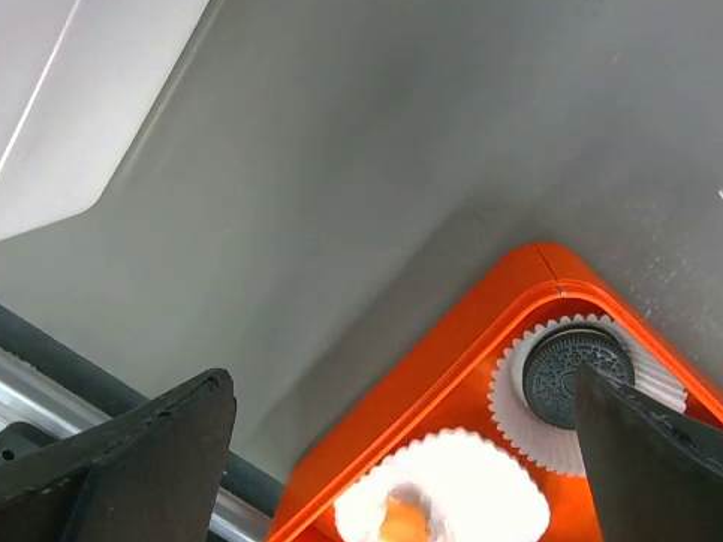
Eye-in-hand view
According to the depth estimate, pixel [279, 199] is 24.6 cm from the camera.
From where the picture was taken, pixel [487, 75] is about 22.2 cm away.
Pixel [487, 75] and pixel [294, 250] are 10.4 cm apart.
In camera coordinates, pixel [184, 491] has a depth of 11.6 cm.
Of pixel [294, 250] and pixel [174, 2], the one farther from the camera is pixel [294, 250].
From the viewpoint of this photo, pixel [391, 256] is 24.6 cm away.
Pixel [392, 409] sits 22.3 cm from the camera.
